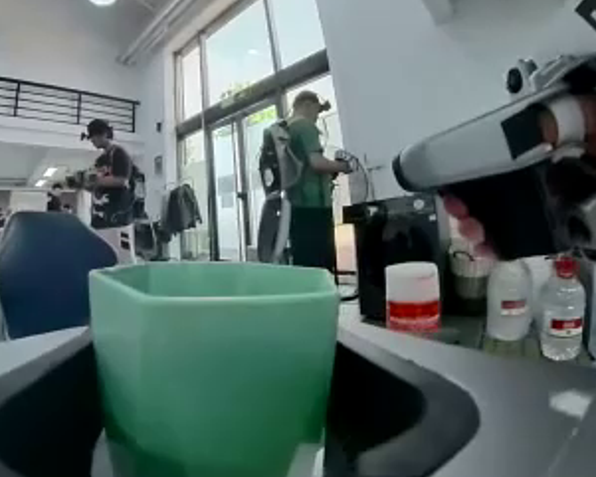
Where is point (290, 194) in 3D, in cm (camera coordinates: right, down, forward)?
(-4.5, -27.8, 194.3)

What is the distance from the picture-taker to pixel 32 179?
596.7cm

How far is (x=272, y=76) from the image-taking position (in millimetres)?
3734

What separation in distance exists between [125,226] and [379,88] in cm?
272.5

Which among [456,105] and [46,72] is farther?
[46,72]

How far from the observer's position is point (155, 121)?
16.633 ft

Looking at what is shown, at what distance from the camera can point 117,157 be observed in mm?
2040

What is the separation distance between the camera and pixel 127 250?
7.085ft

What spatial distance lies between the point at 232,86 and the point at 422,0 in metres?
3.162

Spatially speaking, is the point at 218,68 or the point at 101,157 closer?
the point at 101,157

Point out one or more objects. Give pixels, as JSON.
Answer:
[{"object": "green faceted plastic cup", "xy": [214, 406]}]

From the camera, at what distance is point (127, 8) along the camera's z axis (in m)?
4.420

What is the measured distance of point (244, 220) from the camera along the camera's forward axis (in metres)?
4.472

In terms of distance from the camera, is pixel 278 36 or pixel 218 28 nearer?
pixel 278 36

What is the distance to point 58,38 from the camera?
3820 millimetres

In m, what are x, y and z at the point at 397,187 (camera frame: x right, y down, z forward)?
(0.949, -0.464, 2.897)

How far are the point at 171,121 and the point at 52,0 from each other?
3877mm

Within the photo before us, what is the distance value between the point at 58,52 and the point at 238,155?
174.36 inches
